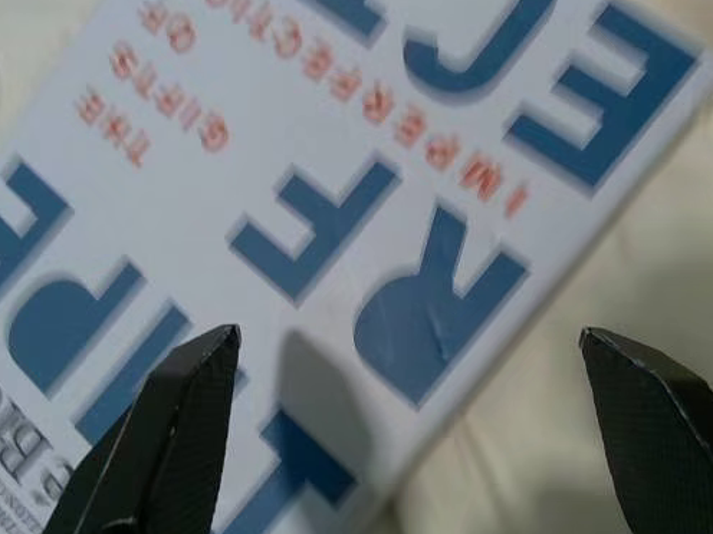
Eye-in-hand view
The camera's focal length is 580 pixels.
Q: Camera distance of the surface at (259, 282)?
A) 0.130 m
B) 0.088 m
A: A) 0.130 m
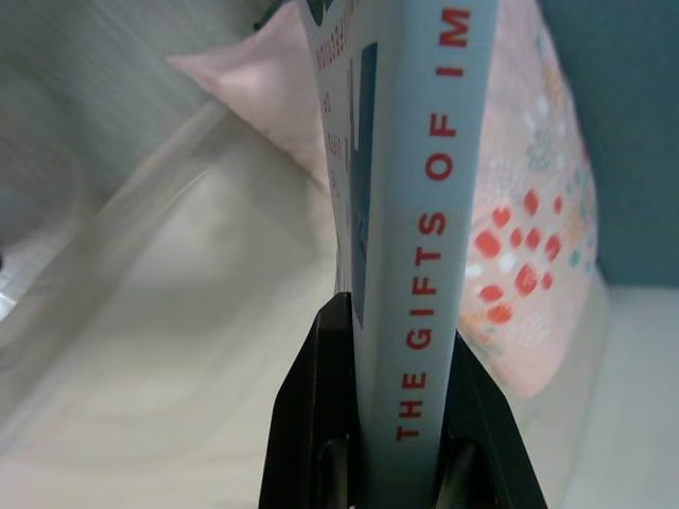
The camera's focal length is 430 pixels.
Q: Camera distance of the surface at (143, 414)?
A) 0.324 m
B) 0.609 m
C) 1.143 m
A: A) 0.324 m
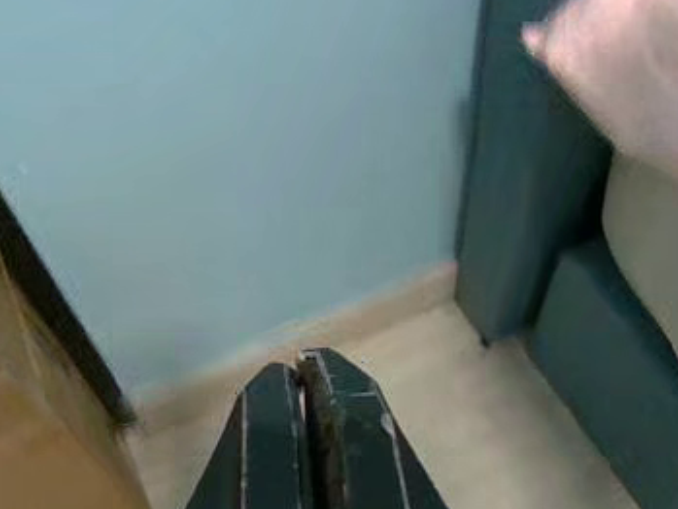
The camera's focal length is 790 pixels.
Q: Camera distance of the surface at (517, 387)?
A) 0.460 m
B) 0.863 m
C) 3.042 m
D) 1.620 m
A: B) 0.863 m
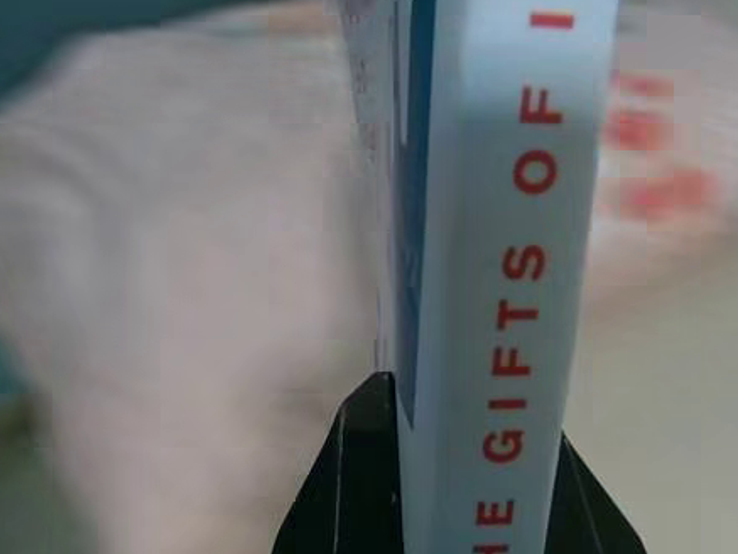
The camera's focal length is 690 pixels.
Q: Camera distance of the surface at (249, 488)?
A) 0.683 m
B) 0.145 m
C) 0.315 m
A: C) 0.315 m
